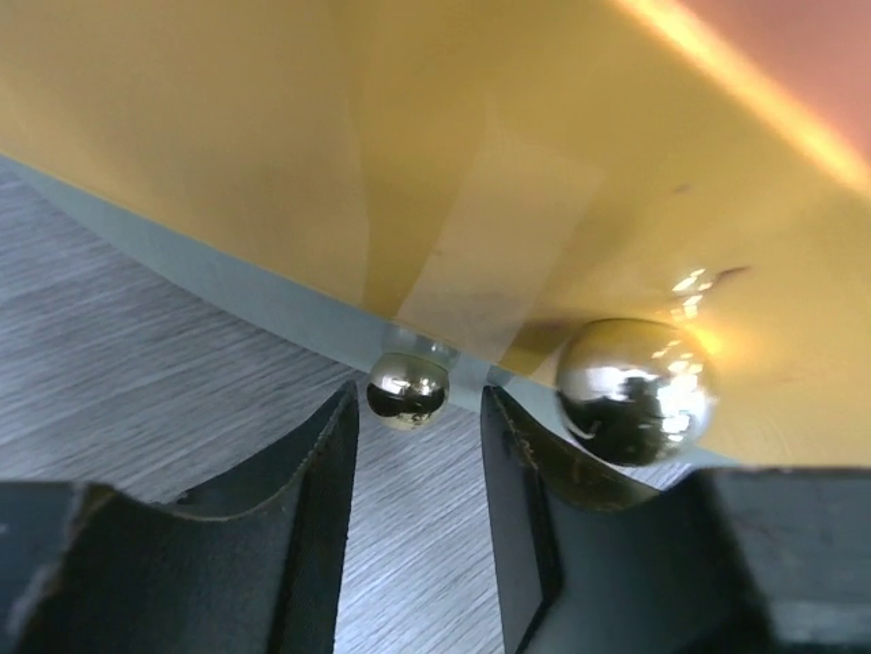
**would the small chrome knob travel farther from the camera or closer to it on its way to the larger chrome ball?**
closer

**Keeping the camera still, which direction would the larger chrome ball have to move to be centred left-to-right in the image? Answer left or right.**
left

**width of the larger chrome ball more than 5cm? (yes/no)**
no

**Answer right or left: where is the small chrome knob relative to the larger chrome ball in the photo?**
left

